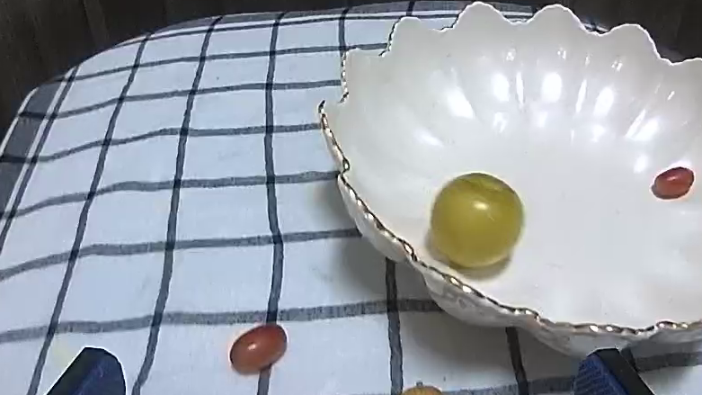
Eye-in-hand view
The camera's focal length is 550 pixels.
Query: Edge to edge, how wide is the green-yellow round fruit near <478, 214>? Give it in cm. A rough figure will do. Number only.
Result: 5
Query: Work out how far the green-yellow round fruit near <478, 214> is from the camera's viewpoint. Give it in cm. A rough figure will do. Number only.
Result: 26
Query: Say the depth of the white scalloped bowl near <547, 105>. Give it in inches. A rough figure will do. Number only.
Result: 15
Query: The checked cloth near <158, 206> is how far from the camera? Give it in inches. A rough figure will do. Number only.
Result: 13
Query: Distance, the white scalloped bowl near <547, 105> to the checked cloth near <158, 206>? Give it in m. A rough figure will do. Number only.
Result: 0.28
